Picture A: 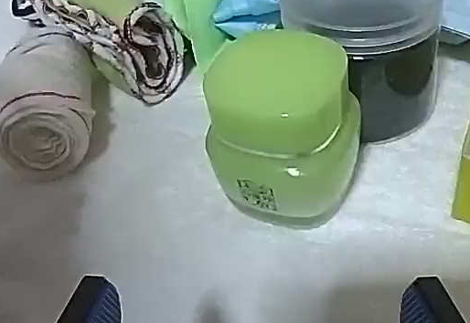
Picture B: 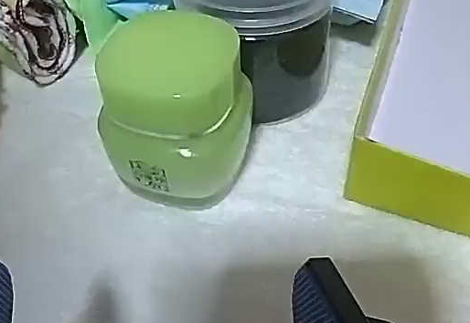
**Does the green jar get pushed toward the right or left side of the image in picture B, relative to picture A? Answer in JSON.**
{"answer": "left"}

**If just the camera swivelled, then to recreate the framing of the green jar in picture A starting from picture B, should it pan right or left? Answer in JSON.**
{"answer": "left"}

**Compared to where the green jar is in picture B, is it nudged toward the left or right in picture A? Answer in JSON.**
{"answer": "right"}

